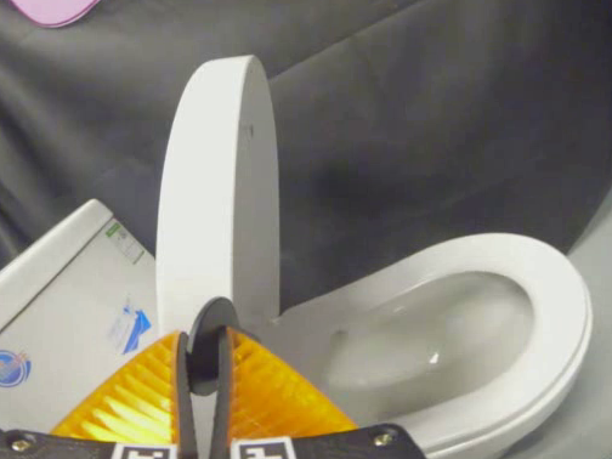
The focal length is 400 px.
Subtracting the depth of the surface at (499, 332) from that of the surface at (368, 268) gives 18 inches.
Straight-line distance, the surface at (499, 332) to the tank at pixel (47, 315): 19 inches.
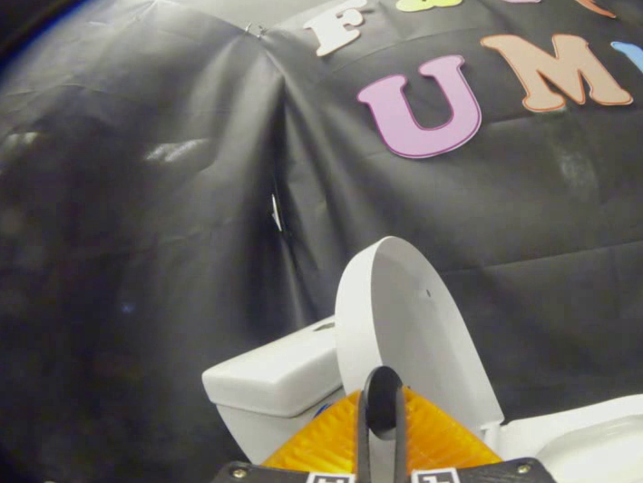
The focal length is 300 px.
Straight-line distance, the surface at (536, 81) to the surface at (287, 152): 28 inches.
